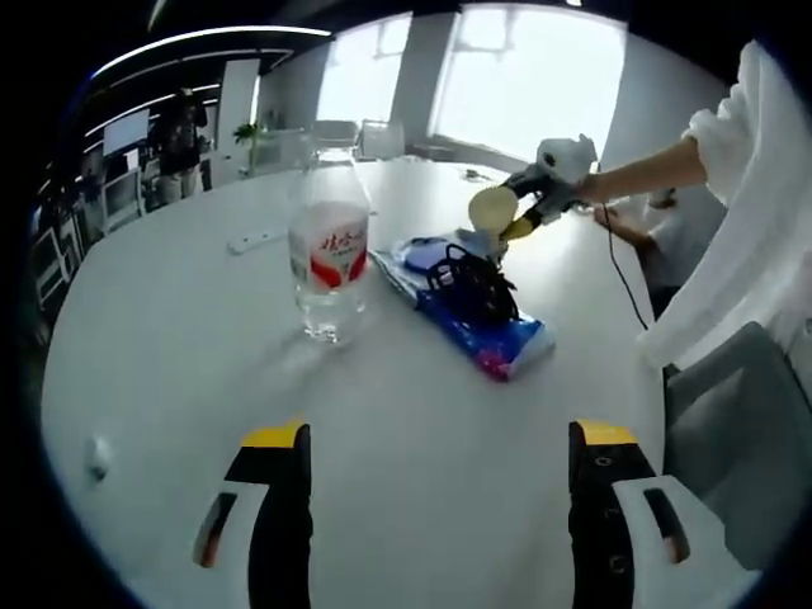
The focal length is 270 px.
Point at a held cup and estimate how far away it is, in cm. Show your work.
Position in the image: (492, 206)
Edge pixels: (468, 213), (509, 224)
Span in pixels = √((509 − 468)² + (224 − 213)²) = 42 px
True span ≈ 5.5 cm
Depth = focal length × true span / span in pixels = 270 × 5.5 / 42 = 35.4 cm
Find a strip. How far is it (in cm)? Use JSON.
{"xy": [254, 237], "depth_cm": 35.1}
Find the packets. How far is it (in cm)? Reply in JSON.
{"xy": [501, 340], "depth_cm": 24.4}
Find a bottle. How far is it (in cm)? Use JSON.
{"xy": [330, 254], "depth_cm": 16.2}
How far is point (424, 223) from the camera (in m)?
0.49
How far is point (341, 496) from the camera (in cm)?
12.8
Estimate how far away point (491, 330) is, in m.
0.25
